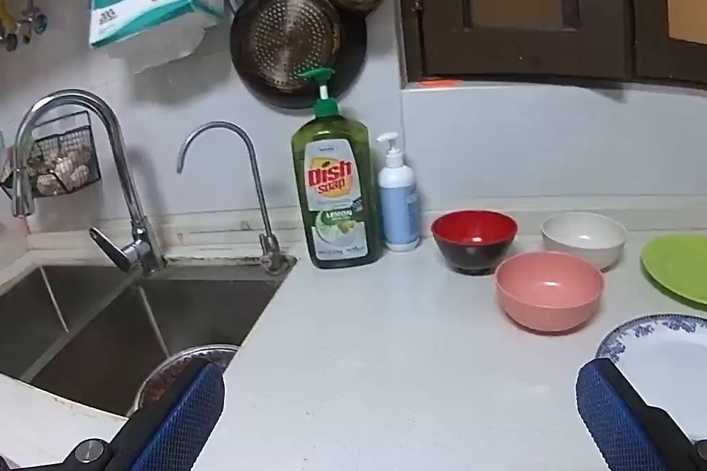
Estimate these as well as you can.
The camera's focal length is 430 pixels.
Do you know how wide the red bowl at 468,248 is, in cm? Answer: 10.0
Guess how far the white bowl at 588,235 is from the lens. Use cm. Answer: 62.3
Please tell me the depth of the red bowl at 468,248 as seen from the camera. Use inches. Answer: 21.7
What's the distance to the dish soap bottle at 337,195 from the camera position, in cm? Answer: 60.0
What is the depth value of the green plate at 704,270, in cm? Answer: 52.9
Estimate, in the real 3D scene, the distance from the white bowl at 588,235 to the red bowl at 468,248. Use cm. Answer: 21.8
